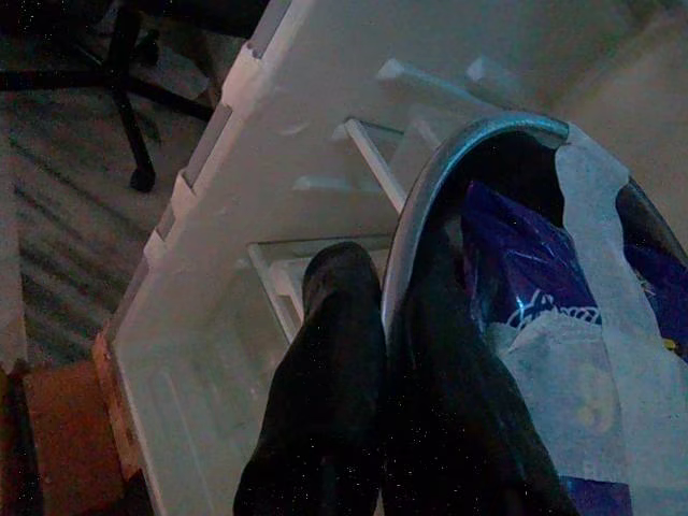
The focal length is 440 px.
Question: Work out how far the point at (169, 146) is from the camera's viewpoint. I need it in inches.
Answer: The point at (169, 146) has a depth from the camera of 40.1 inches.

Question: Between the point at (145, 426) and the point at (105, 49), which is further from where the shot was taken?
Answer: For the point at (105, 49) versus the point at (145, 426), the deeper object is the point at (105, 49).

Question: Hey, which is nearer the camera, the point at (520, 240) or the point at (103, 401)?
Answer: Of the point at (520, 240) and the point at (103, 401), the camera is closer to the point at (520, 240).

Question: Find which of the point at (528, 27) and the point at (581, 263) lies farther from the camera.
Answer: Between the point at (528, 27) and the point at (581, 263), the one lying at greater depth is the point at (528, 27).

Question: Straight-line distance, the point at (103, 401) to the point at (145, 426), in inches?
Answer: Between the point at (103, 401) and the point at (145, 426), the distance is 7.4 inches.

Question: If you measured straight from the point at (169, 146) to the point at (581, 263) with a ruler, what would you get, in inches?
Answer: Straight-line distance, the point at (169, 146) to the point at (581, 263): 41.3 inches.

